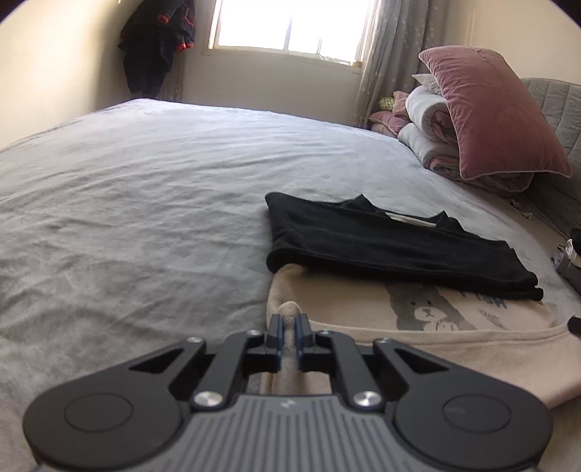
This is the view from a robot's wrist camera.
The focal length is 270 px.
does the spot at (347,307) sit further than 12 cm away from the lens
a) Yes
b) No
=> a
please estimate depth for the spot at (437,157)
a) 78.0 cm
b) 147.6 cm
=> a
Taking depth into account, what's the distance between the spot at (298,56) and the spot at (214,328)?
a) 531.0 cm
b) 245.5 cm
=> b
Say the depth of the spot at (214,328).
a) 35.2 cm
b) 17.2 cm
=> b
